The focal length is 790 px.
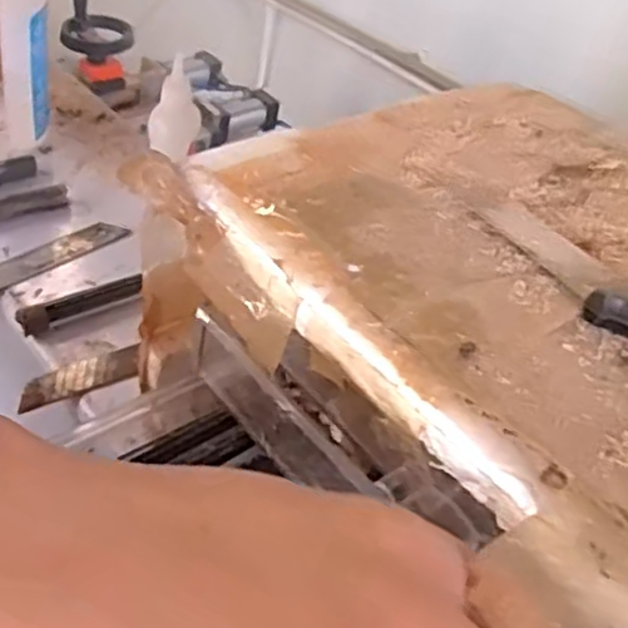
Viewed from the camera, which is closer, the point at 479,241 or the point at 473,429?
the point at 473,429

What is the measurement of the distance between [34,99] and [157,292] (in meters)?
0.230

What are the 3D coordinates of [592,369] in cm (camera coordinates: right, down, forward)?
(6.8, 1.3, 20.7)

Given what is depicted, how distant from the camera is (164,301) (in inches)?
11.73

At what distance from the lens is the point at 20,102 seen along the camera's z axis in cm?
45.1

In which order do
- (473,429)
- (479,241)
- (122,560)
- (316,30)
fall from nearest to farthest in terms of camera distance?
(122,560)
(473,429)
(479,241)
(316,30)

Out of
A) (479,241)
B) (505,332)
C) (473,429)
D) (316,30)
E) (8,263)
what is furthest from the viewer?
(316,30)

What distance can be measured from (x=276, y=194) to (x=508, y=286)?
0.072 m

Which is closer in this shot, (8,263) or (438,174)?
(438,174)

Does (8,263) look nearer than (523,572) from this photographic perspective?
No

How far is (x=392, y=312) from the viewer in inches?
8.17

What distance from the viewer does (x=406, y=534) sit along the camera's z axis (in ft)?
0.517

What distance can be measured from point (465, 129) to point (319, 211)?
8.2 cm

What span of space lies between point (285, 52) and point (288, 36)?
0.045 meters

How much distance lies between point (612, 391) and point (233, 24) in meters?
2.103

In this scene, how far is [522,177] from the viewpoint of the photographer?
27.2cm

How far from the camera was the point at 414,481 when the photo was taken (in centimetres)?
21.9

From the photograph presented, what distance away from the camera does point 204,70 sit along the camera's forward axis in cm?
157.2

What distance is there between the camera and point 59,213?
1.412 ft

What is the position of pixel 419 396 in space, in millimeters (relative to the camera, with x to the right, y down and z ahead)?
(24, 19, 193)

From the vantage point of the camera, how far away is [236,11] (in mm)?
2115

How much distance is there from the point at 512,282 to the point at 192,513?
11.8cm

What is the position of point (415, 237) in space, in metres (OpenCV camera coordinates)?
(0.029, -0.023, 0.235)
